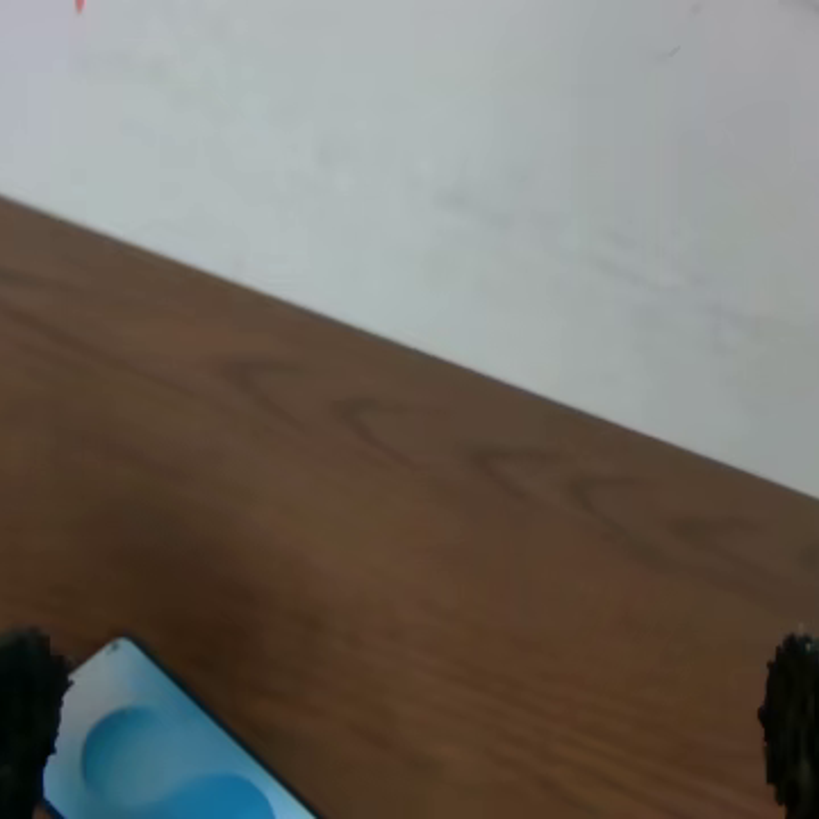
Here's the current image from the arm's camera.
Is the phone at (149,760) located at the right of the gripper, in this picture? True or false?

false

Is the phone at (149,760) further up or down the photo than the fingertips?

down

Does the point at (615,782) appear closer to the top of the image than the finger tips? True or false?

false

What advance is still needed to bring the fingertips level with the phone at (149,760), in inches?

6.3 in

